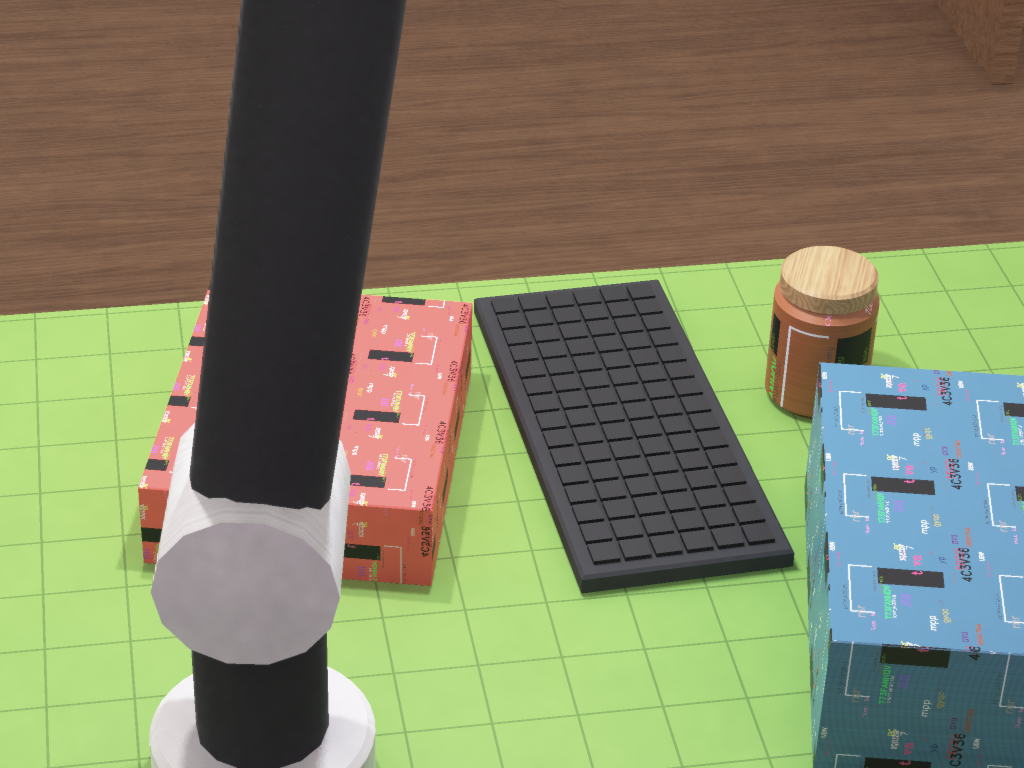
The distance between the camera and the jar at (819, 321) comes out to 155 cm.
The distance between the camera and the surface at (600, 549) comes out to 146 cm.
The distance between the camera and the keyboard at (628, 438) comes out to 155 cm.
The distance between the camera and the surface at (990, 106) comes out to 369 cm.
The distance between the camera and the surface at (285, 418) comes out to 115 cm.
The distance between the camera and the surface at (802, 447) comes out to 158 cm.
